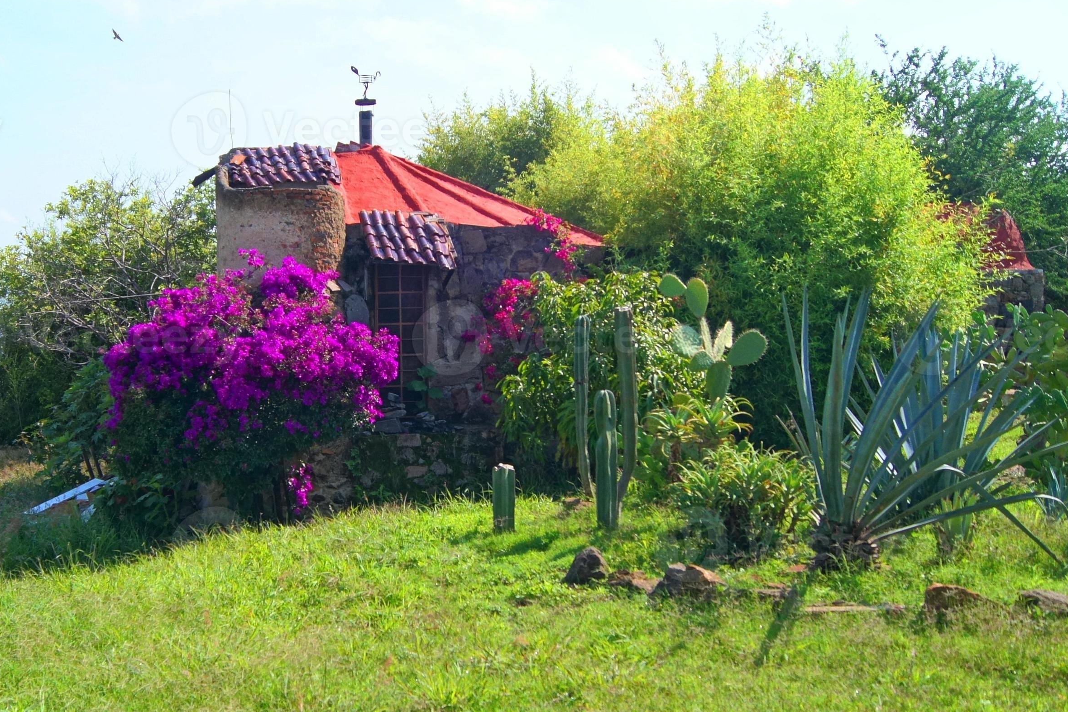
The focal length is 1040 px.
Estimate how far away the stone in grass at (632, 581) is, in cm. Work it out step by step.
Edges: (608, 576), (656, 585)
True size ≈ 27.5 cm
Size in the image = √((656 − 608)² + (585 − 576)²) = 49 px
Distance = focal length × true size / size in the image = 1040 × 27.5 / 49 = 583.7 cm
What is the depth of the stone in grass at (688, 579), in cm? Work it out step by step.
Edges: (662, 578), (723, 583)
True size ≈ 32.8 cm
Size in the image = √((723 − 662)² + (583 − 578)²) = 61 px
Distance = focal length × true size / size in the image = 1040 × 32.8 / 61 = 559.2 cm
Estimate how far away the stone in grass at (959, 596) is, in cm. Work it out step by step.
Edges: (923, 607), (984, 596)
True size ≈ 29.4 cm
Size in the image = √((984 − 923)² + (607 − 596)²) = 62 px
Distance = focal length × true size / size in the image = 1040 × 29.4 / 62 = 493.2 cm
